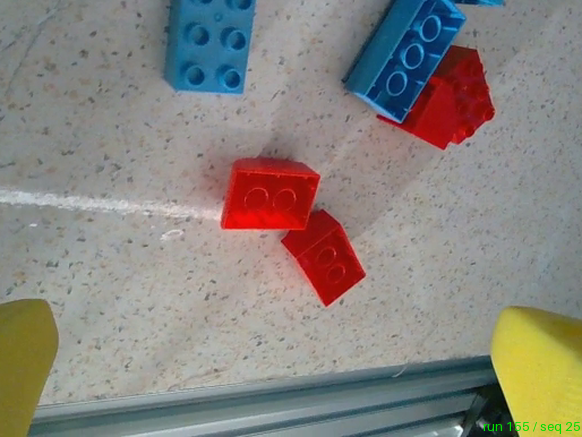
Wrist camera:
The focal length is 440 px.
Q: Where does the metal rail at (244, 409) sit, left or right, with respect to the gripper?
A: Left.
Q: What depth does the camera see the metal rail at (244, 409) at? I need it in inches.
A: 11.9 in.
